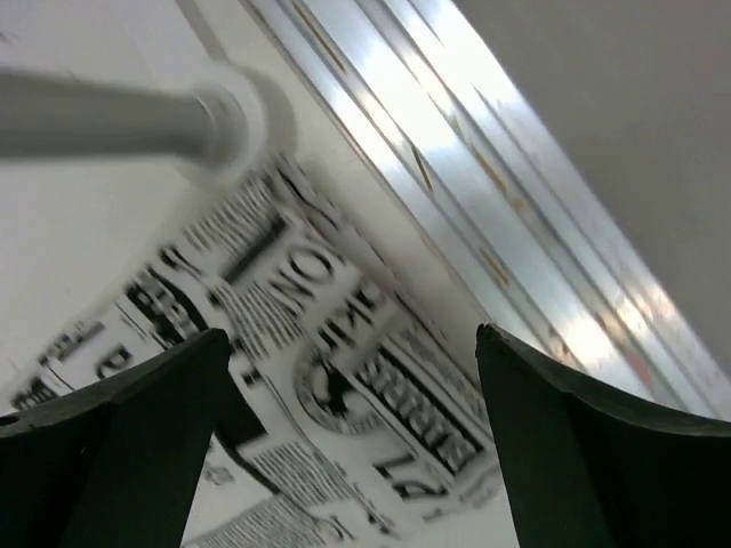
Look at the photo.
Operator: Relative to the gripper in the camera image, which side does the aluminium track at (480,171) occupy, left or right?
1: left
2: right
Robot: 2
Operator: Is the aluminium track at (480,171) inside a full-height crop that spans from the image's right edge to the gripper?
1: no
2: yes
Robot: 2
